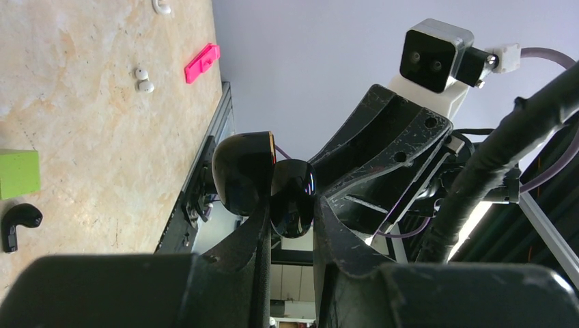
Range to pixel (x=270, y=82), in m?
~0.778 meters
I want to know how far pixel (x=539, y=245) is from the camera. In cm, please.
~215.7 centimeters
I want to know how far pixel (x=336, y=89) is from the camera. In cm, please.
~78.4 centimeters
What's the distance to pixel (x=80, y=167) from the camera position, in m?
~0.252 meters
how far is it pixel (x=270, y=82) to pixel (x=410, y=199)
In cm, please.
~62.5 centimeters
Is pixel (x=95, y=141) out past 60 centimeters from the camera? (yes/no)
no
